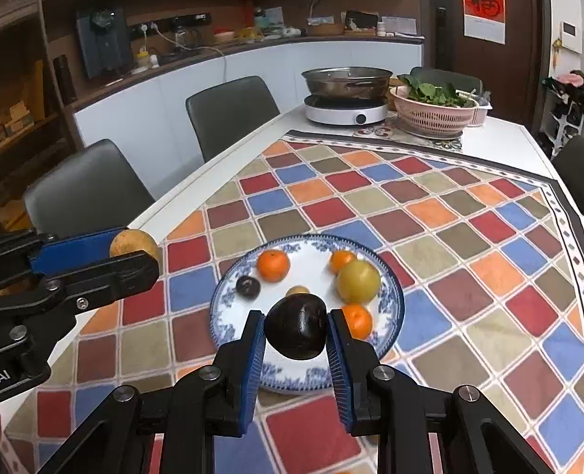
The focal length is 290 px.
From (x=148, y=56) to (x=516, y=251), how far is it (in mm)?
1658

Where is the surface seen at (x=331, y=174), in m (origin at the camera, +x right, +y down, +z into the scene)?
(0.078, -0.121, 0.554)

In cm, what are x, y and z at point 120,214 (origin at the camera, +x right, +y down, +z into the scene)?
(-52.7, -7.0, 78.2)

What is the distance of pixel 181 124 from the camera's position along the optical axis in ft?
3.697

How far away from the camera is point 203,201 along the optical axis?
1.754ft

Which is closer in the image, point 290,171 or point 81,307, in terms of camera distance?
point 81,307

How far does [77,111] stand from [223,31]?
1.197 m

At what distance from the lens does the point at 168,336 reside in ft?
1.012

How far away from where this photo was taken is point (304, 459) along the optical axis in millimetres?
195

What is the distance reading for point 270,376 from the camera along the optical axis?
0.252m

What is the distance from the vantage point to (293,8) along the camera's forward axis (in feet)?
5.656

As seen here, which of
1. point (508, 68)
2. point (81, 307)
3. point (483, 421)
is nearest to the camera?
point (483, 421)

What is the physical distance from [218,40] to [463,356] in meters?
1.895

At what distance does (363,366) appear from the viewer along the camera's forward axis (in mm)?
79

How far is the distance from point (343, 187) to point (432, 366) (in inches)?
13.81

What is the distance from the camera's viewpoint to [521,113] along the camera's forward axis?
1575 millimetres

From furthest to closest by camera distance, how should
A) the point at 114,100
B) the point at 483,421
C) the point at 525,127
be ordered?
the point at 525,127 → the point at 114,100 → the point at 483,421

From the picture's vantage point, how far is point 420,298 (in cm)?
31.2

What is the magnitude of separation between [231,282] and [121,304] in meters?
0.171

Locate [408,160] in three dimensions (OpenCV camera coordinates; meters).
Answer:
(0.254, -0.168, 0.579)

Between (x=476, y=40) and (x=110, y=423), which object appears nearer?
(x=110, y=423)

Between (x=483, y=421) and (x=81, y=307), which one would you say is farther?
(x=81, y=307)
